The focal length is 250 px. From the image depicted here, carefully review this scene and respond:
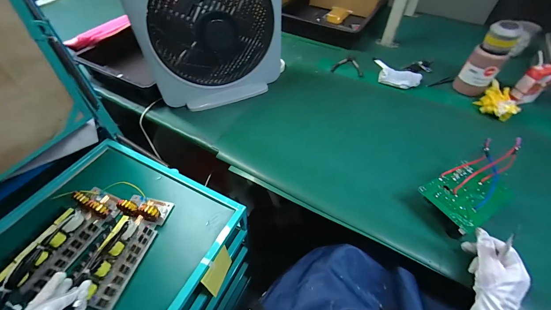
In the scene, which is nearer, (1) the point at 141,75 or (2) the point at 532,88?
(2) the point at 532,88

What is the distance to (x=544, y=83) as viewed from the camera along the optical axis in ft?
2.210

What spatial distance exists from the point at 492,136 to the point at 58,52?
1093 millimetres

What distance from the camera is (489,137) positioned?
65.2cm

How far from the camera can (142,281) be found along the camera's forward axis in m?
0.575

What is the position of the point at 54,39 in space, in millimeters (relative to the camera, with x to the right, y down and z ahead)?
(-485, -253, 544)

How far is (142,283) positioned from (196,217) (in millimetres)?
185

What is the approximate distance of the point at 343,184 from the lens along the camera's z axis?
650mm

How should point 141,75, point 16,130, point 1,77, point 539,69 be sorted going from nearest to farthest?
point 1,77
point 16,130
point 539,69
point 141,75

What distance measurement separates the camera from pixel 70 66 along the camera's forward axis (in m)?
0.617

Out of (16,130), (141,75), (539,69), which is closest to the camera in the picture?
(16,130)

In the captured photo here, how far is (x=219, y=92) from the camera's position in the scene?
0.752m

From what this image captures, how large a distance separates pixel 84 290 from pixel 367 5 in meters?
1.311

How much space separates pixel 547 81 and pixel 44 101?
4.250ft

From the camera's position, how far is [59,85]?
1.987 ft

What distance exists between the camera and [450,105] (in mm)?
760

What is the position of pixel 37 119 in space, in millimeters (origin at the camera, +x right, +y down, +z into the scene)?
(-575, -87, 597)

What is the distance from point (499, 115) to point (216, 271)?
86.5cm

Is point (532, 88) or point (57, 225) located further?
point (532, 88)

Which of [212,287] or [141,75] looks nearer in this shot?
[212,287]

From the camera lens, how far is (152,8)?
1.778ft

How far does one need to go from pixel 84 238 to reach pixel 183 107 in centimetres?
42.4

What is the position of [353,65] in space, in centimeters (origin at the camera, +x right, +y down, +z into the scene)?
(27.8, -31.9, 87.7)
